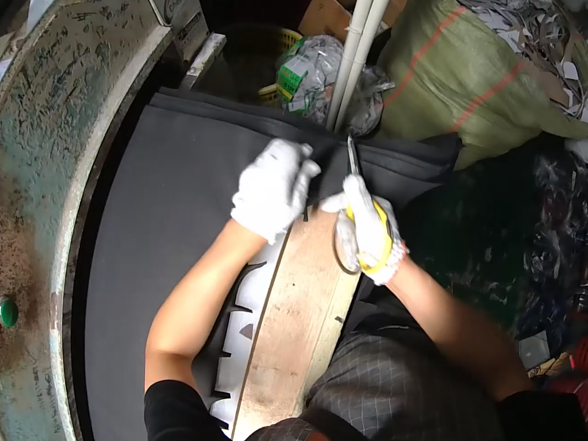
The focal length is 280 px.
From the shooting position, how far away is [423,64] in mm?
708

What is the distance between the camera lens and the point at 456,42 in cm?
55.7

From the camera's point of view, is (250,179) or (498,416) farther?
(250,179)

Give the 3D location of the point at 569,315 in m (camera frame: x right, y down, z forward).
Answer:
(2.067, 0.737, 1.269)

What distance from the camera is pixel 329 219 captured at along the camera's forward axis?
440 millimetres

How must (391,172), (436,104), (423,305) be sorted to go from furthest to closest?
(436,104) → (391,172) → (423,305)

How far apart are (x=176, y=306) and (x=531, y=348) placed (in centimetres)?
203.2

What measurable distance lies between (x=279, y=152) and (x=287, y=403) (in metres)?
0.398

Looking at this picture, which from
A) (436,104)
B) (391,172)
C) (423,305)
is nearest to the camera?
(423,305)

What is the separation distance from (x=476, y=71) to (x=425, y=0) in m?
0.278

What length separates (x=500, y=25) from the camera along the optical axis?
1.697 feet

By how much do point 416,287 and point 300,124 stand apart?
0.283 m

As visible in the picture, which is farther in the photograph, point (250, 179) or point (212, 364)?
point (212, 364)

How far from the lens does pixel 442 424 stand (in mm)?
171

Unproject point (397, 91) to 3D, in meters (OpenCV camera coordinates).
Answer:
(0.353, -0.477, 0.893)

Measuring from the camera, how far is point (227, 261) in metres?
0.341

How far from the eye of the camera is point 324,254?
1.426ft

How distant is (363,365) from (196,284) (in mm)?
232

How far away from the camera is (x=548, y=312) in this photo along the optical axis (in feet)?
4.105

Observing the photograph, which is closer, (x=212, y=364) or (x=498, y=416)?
(x=498, y=416)

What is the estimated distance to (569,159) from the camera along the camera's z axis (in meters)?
1.262

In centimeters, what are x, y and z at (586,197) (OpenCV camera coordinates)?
(207.9, -21.2, 118.6)

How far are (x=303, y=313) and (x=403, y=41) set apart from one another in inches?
36.27
